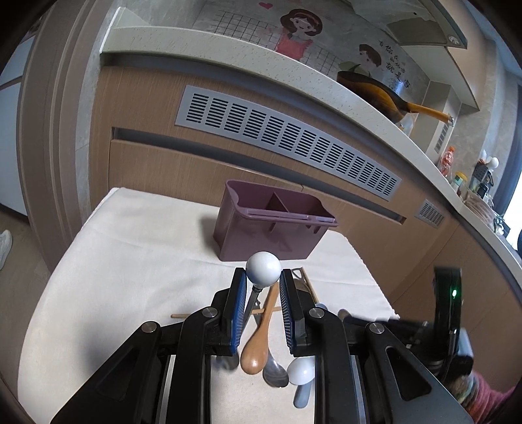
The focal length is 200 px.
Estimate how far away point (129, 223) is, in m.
0.275
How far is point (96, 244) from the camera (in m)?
0.212
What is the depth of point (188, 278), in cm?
25.0
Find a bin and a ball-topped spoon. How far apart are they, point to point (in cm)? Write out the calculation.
Bin: pixel (272, 225), depth: about 28.2 cm
Ball-topped spoon: pixel (263, 268), depth: about 11.4 cm
Difference in the image plane: about 2.5 cm
Depth difference = 28.2 - 11.4 = 16.8 cm
Straight-line distance = sqrt(difference in the image plane^2 + depth difference^2) = sqrt(2.5^2 + 16.8^2) = 17.0 cm
